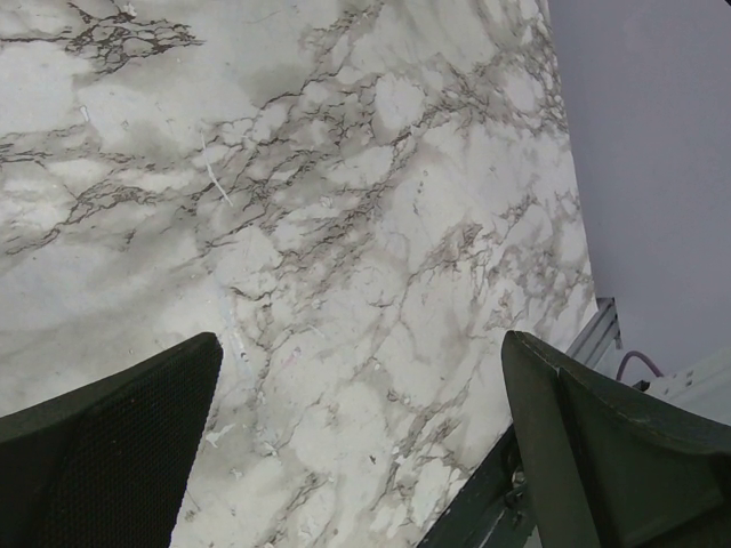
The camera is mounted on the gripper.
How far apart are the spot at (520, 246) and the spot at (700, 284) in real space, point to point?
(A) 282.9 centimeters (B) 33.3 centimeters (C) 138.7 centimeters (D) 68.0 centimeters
(B) 33.3 centimeters
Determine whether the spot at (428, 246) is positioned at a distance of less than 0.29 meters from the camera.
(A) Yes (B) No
(B) No
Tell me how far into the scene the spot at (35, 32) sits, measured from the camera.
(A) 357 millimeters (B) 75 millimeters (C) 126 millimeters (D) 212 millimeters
(D) 212 millimeters
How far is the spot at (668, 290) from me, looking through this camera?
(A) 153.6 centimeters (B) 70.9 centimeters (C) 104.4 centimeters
(B) 70.9 centimeters
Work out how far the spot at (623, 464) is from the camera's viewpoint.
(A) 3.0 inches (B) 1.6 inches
(A) 3.0 inches
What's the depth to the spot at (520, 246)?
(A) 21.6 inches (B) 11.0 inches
(A) 21.6 inches
